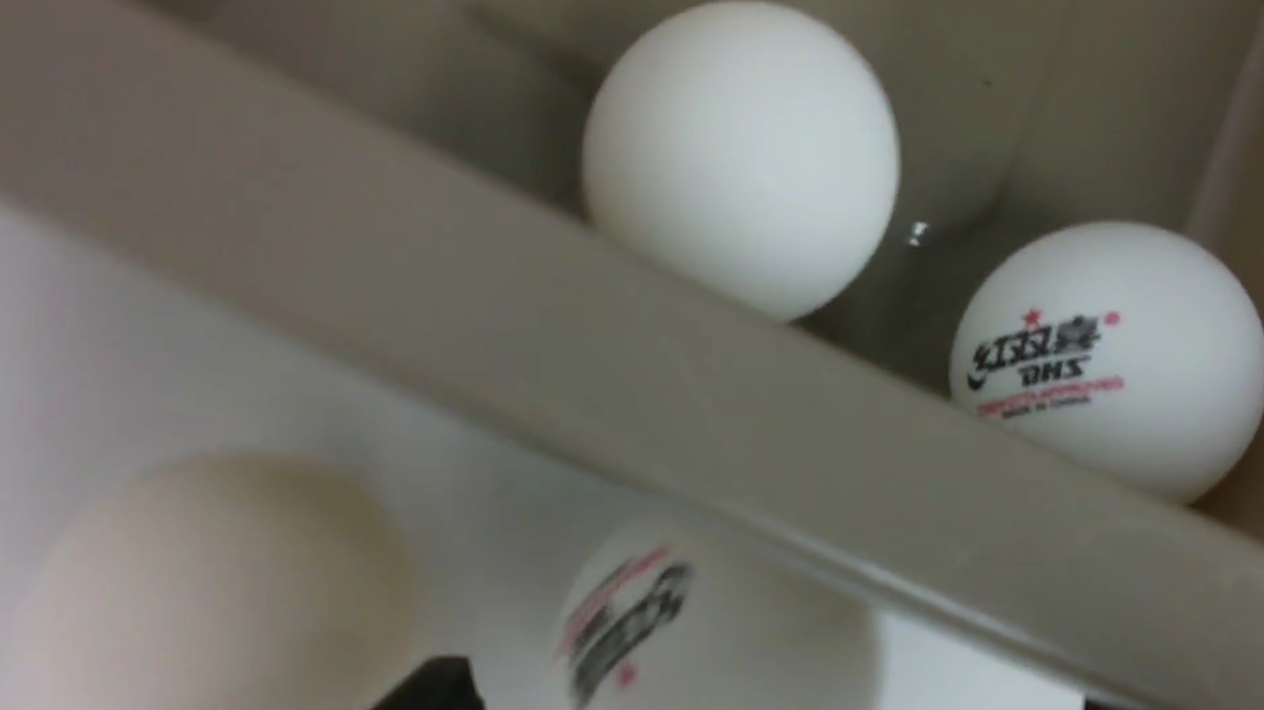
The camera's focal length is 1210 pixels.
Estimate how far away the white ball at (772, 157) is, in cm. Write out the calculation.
Real span ~ 3.8 cm
Edges: (607, 80), (891, 213)
Span in pixels = sqrt((891 - 607)**2 + (213 - 80)**2) = 314 px
Depth = focal length * real span / span in pixels = 1210 * 3.8 / 314 = 14.6 cm
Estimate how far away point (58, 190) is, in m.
0.08
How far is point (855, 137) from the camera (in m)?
0.14
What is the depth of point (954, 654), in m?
0.20
